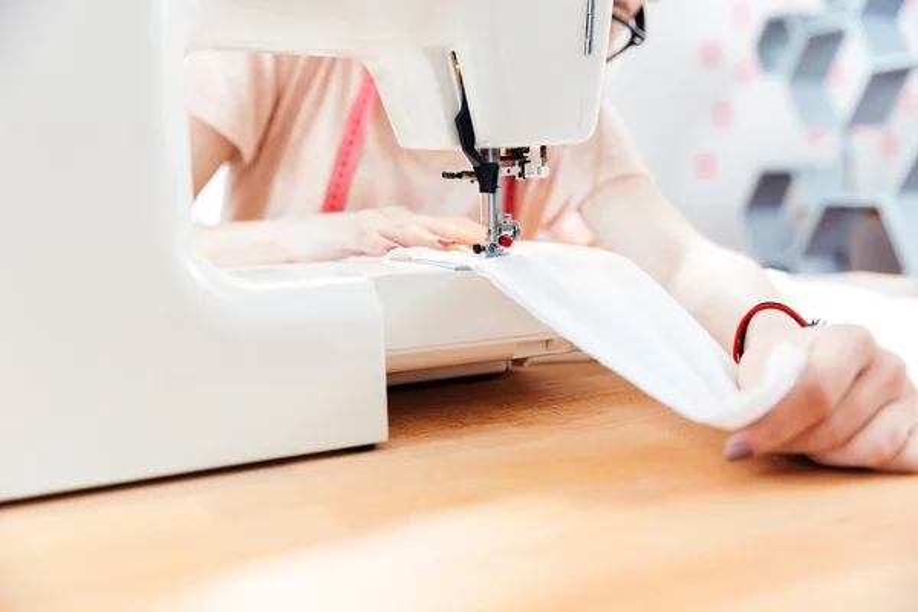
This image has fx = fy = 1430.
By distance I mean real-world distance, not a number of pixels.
(1) Could you work out the distance between pixel [423, 315] and pixel [325, 80]?
Solution: About 368 mm, straight-line.
(2) What distance is there between the white fabric located at [629, 328] and the red bracelet located at [755, 312]?
Solution: 104 mm or so.
(3) Estimate depth: the pink top located at [383, 170].
Solution: 1310 mm or so.
(4) what depth is the red bracelet located at [755, 312] at
Solution: Close to 1011 mm.
(5) The white fabric located at [629, 328]: less than 2000 mm from camera?
Solution: Yes.
(6) Measure pixel [334, 150] to the pink top located at [383, 170], straight line.
Solution: They're about 50 mm apart.
(7) From the camera, how far is pixel [334, 150]?
Solution: Close to 1291 mm.
(8) Do you think pixel [423, 315] or pixel [325, 80] is closer to the camera?
Solution: Going with pixel [423, 315].
